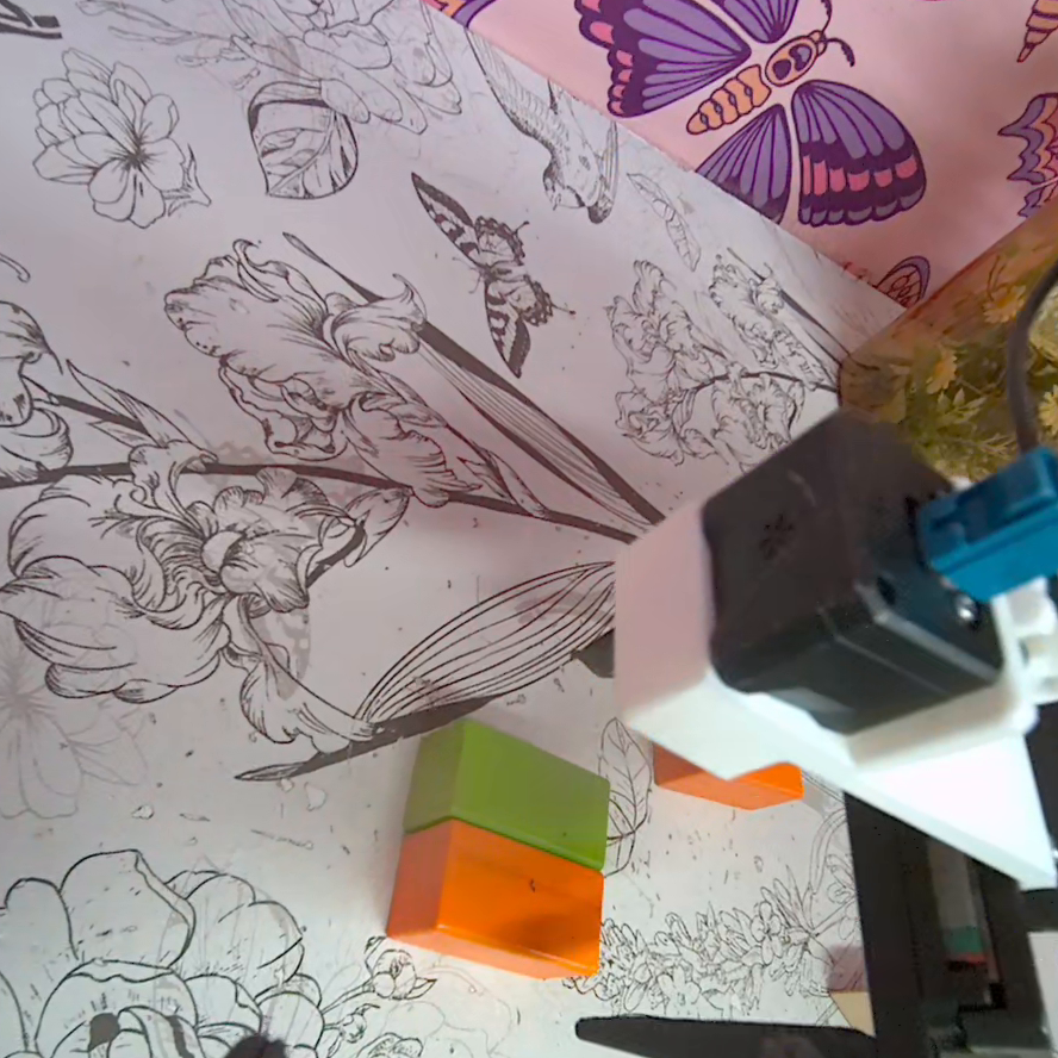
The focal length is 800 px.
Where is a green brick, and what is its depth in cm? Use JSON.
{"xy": [485, 780], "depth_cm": 24.7}
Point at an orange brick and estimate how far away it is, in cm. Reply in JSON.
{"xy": [501, 904], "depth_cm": 23.6}
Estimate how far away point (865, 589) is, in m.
0.10
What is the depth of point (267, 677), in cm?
24.6
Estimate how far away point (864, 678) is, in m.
0.10
